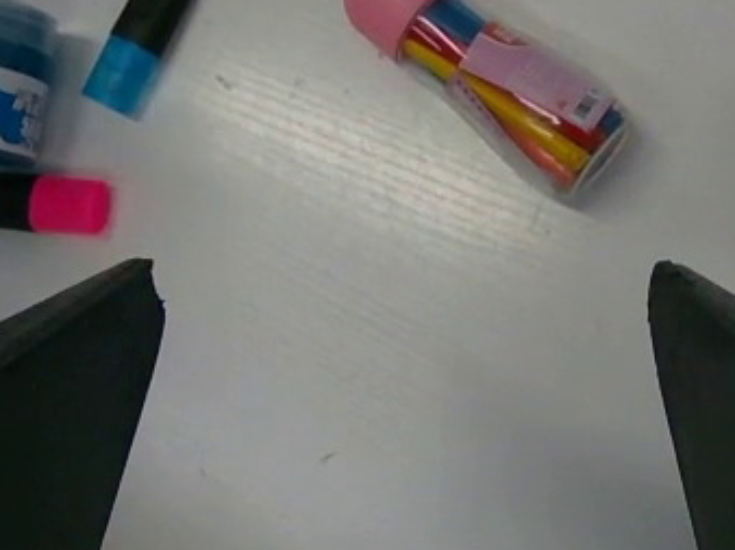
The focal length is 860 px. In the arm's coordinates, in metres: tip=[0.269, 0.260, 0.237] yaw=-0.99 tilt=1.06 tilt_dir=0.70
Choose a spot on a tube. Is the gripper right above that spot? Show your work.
Tube: pixel (486, 79)
Where the gripper would land: (531, 309)
Gap right in the picture ≈ -0.012 m
Gap up in the picture ≈ 0.088 m
Picture right, in the arm's axes = (cos(yaw), sin(yaw)) = (cos(-0.99), sin(-0.99)) = (0.549, -0.836)
Picture up, in the arm's axes = (-sin(yaw), cos(yaw)) = (0.836, 0.549)
Move = gap right × picture right + gap up × picture up = -0.012 × (0.549, -0.836) + 0.088 × (0.836, 0.549) = (0.067, 0.058) m
New position = tip + move = (0.269, 0.260) + (0.067, 0.058) = (0.336, 0.318) m
Distance to move = √(0.067² + 0.058²) = 0.089 m
Lined up (within 0.02 m)? 0.089 ≥ 0.02, so no
